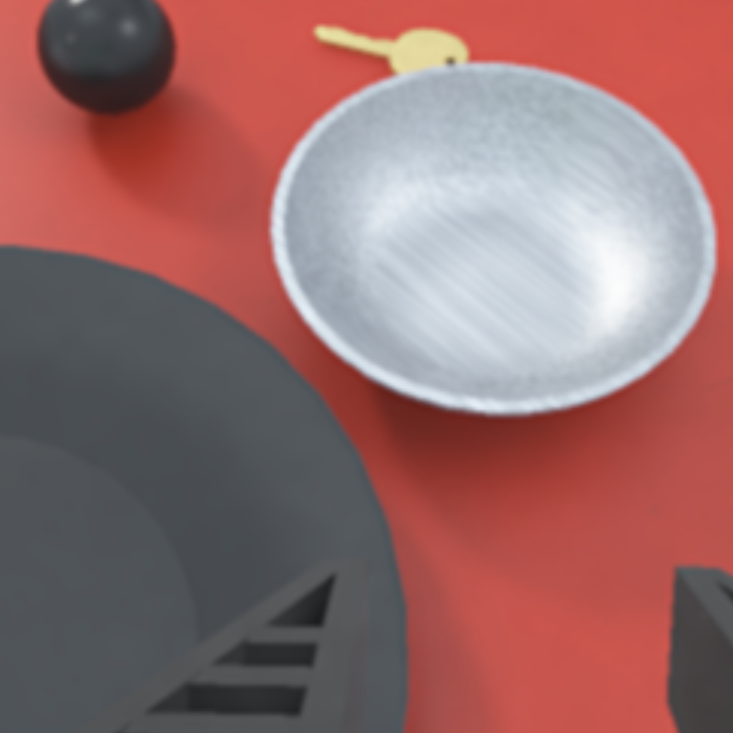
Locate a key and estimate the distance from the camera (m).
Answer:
[402,49], 0.385 m

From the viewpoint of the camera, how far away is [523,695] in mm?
275

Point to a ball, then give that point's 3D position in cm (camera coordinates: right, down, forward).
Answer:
[107,46], at (-7.7, -9.5, 34.0)

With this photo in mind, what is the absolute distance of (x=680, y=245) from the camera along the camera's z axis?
0.316m

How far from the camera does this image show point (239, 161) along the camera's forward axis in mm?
363

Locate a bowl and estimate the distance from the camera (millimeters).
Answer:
[493, 239], 342 millimeters

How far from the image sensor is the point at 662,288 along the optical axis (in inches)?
12.42

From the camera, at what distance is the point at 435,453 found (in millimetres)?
309

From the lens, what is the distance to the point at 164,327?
30.8cm

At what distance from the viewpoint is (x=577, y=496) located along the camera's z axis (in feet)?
0.991
